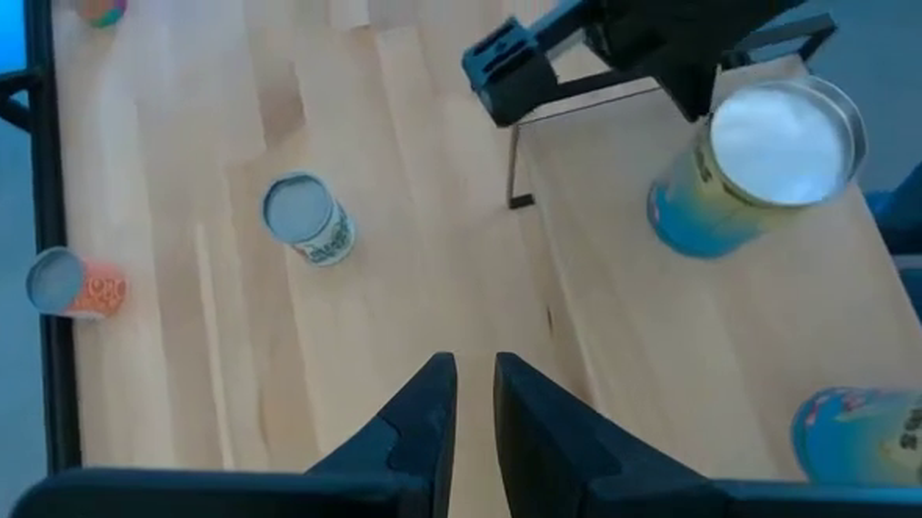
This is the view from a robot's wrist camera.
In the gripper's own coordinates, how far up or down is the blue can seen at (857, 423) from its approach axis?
down by 9.5 centimetres
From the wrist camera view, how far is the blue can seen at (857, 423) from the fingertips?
25.4 centimetres
